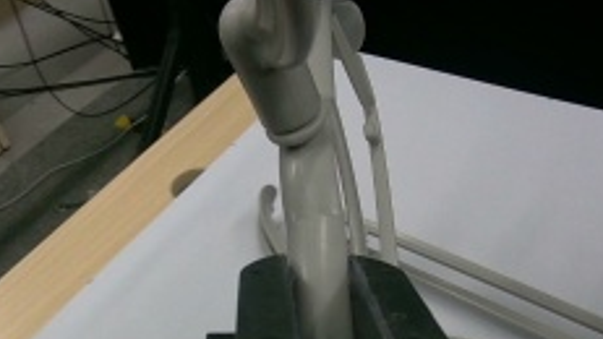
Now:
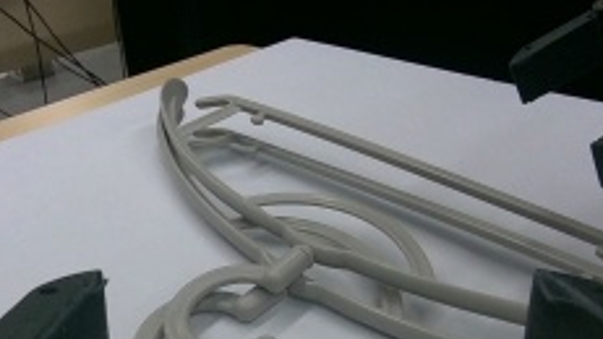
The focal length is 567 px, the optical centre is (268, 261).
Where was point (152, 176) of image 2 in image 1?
hidden
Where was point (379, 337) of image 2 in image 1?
out of view
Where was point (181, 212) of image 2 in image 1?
out of view
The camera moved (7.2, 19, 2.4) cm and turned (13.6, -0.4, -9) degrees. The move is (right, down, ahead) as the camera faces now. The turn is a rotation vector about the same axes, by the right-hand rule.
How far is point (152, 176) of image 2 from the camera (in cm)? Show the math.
Same point in image 1: hidden, so can't triangulate
Estimated depth ≈ 40.0 cm
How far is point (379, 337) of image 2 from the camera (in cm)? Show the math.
Same point in image 1: out of view, so can't triangulate
Estimated depth ≈ 26.6 cm
